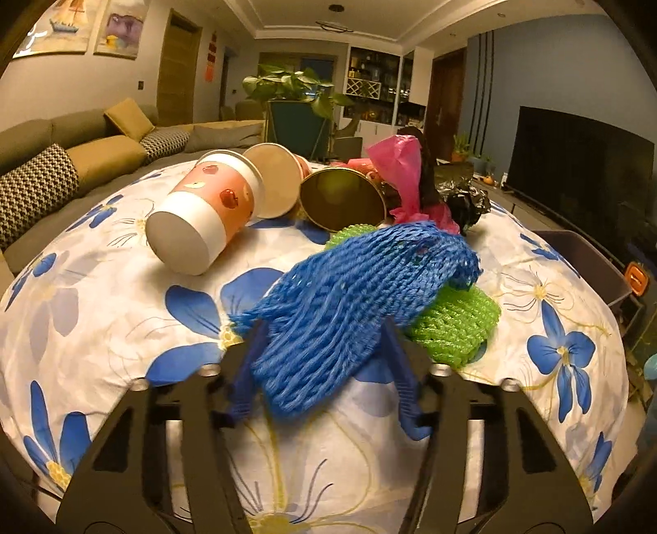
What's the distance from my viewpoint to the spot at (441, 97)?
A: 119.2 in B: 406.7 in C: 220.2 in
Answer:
A
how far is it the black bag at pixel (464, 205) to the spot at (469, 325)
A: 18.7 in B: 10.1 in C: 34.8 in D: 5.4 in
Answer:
D
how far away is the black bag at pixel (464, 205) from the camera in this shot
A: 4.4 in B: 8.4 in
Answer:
B
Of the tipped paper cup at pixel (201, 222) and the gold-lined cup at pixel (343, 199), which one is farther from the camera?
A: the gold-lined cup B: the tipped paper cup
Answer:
A
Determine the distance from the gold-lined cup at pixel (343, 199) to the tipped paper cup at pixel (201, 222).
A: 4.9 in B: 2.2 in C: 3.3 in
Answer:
A
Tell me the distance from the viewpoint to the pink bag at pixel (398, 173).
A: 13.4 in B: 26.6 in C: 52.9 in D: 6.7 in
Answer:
D
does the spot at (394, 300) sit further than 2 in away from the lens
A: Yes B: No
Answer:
A
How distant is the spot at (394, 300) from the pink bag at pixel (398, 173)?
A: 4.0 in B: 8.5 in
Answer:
A
